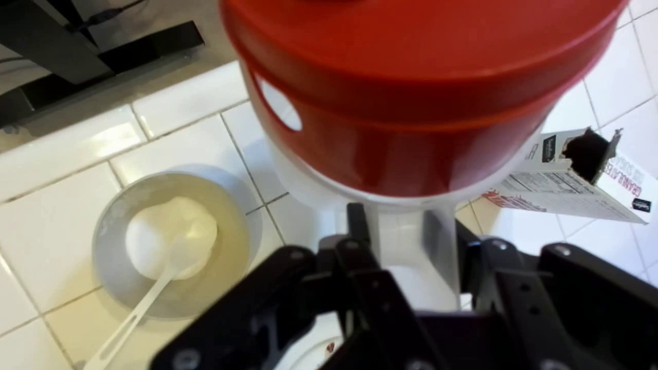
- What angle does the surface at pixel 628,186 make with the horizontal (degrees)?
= 1
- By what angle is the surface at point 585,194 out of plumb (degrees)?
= 3
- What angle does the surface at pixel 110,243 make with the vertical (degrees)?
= 21
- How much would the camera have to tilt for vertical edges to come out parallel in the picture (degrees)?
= 75
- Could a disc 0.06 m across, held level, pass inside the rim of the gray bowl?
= Yes
